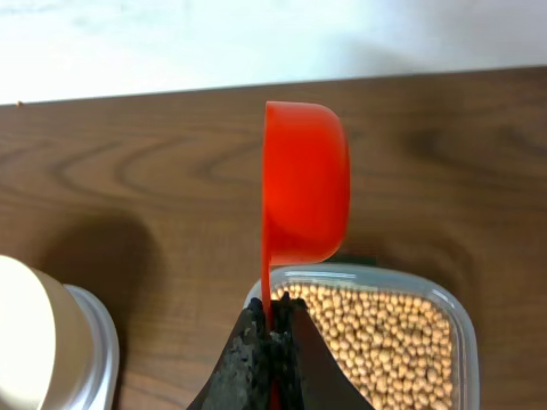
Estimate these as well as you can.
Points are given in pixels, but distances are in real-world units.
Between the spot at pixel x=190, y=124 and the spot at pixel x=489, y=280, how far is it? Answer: 13.4 inches
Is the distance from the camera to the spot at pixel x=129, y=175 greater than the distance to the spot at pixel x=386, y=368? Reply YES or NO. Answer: YES
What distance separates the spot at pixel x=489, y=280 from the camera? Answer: 12.4 inches
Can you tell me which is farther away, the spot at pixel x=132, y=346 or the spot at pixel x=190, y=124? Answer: The spot at pixel x=190, y=124
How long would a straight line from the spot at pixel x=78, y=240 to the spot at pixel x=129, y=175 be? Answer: 3.7 inches
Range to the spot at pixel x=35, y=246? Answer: 16.7 inches
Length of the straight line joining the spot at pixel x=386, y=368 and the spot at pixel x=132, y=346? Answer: 9.6 inches
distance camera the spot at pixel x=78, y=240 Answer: 16.3 inches
